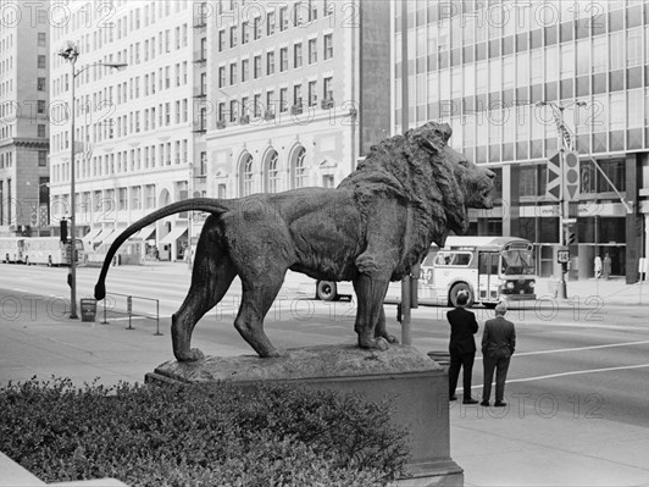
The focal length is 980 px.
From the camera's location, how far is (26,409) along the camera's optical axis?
7.27 m

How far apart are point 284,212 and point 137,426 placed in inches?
110

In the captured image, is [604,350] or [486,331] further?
[604,350]

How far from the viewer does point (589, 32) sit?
5453 cm

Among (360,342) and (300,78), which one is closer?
(360,342)

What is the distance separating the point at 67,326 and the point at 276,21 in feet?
168

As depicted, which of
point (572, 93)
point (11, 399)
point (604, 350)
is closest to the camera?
point (11, 399)

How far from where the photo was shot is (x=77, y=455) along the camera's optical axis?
5947mm

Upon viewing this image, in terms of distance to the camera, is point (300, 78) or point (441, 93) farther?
point (300, 78)

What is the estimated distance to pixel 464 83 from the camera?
202 feet

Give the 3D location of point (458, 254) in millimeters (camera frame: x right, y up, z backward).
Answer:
(5556, -457, -40822)

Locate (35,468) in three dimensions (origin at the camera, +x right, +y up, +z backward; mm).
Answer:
(-1853, -1442, -6270)

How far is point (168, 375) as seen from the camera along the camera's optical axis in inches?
347

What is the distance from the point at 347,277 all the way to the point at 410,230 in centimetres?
76

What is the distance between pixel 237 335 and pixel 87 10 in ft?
139

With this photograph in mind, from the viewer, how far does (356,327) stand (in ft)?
29.9

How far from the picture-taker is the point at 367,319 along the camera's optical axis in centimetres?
903

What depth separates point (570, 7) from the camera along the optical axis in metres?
55.6

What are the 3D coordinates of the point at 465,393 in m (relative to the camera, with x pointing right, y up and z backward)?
(2.32, -2.47, -16.14)

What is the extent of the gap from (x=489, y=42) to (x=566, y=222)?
1786cm

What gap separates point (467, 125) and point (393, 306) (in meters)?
25.1

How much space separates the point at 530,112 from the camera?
189 feet

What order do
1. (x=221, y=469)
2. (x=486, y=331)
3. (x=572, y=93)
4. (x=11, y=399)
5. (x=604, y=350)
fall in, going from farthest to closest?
(x=572, y=93), (x=604, y=350), (x=486, y=331), (x=11, y=399), (x=221, y=469)
